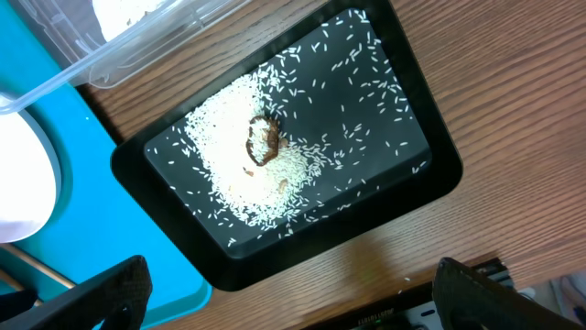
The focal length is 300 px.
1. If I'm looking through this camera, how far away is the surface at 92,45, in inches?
10.3 in
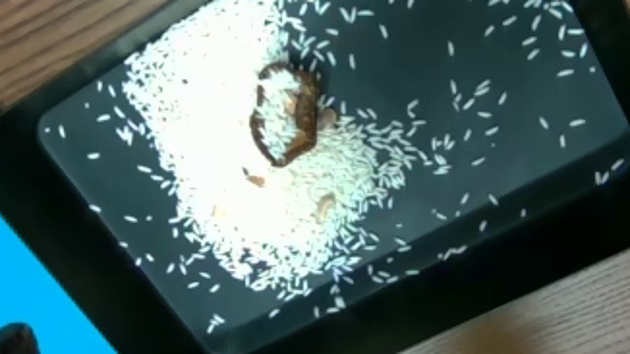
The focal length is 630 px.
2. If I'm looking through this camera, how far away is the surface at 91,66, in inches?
11.4 in
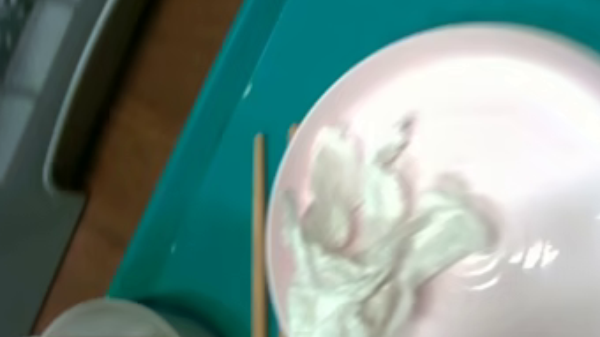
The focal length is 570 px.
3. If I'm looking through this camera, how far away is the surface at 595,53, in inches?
9.4 in
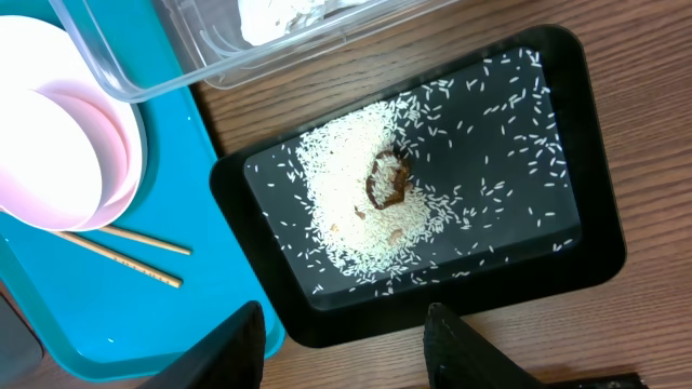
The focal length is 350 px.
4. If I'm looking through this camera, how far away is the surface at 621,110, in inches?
9.8 in
